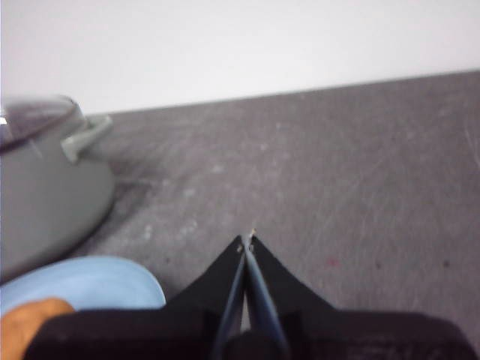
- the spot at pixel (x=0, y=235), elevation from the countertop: 6.9 centimetres
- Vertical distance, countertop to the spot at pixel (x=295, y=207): 0.0 centimetres
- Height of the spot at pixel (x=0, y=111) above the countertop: 13.7 centimetres
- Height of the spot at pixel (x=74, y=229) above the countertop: 3.5 centimetres
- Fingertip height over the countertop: 13.5 centimetres
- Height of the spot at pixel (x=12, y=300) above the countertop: 1.6 centimetres
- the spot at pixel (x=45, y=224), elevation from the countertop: 5.8 centimetres
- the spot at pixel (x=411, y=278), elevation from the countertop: 0.0 centimetres
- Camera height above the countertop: 22.4 centimetres
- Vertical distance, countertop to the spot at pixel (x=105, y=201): 3.3 centimetres
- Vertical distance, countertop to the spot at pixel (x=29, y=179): 10.4 centimetres
